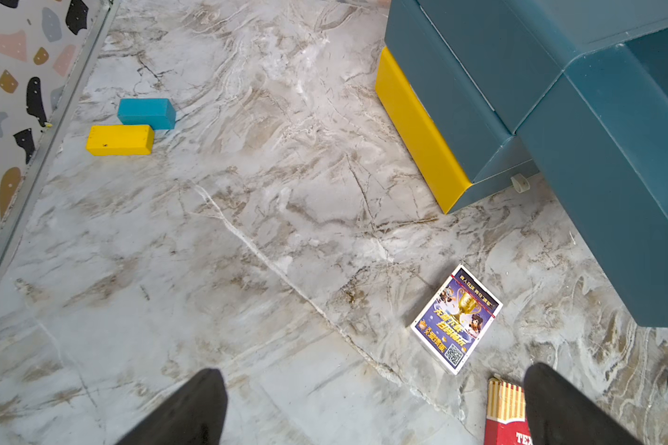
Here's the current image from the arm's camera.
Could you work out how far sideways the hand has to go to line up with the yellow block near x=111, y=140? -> Left 28.9 cm
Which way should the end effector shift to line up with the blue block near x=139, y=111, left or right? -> Left
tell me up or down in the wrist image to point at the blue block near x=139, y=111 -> Up
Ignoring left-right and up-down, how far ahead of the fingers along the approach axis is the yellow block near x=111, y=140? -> 27.5 cm
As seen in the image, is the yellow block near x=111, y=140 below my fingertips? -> No
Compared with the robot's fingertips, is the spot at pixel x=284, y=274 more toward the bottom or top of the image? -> Top
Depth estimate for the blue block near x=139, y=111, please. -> 35.5 cm
